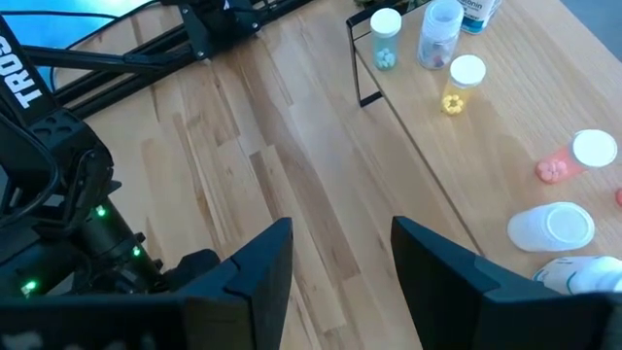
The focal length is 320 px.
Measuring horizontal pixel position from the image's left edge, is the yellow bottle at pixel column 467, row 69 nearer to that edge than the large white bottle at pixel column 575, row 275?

yes

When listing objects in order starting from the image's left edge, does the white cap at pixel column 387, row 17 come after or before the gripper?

after

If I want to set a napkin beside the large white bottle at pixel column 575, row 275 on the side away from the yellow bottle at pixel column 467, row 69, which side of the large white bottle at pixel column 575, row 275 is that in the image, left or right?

right

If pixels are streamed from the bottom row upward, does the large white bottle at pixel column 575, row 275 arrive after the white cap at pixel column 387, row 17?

no

